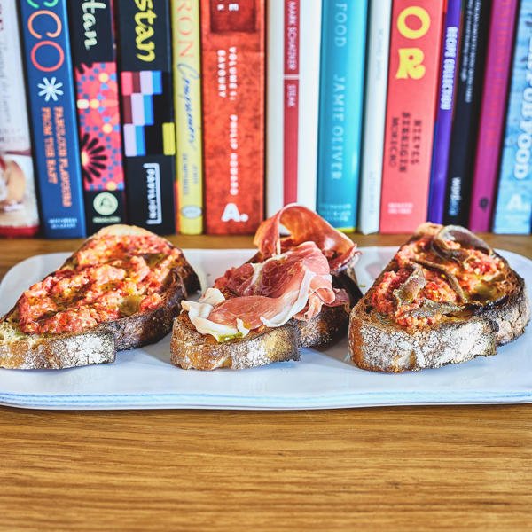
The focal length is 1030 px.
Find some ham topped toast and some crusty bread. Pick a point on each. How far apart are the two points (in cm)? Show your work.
Ham topped toast: at (272, 299), depth ≈ 57.0 cm
Crusty bread: at (261, 340), depth ≈ 55.6 cm
Gap in the image plane ≈ 2.2 cm
Depth gap = 57.0 − 55.6 = 1.4 cm
Total distance = √(gap in the image plane² + depth gap²) = √(2.2² + 1.4²) = 2.6 cm
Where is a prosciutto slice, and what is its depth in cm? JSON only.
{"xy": [304, 233], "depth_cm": 67.0}
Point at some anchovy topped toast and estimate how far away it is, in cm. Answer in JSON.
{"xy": [438, 303], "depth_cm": 57.5}
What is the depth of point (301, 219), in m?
0.67
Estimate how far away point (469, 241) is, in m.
0.66
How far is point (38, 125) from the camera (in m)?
0.74
